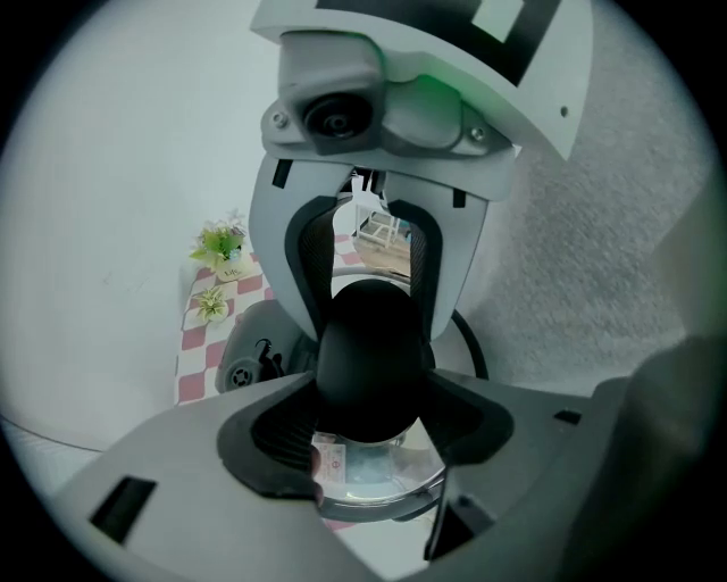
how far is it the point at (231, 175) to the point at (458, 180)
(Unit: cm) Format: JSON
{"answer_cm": 77.8}
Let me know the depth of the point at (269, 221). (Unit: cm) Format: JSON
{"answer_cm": 7.9}
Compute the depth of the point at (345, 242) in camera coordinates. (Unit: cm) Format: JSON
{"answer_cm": 65.4}
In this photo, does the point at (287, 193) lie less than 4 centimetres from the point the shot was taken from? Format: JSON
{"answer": false}
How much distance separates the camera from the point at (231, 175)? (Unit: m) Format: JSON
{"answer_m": 0.476}
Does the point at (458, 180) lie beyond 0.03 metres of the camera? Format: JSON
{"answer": true}
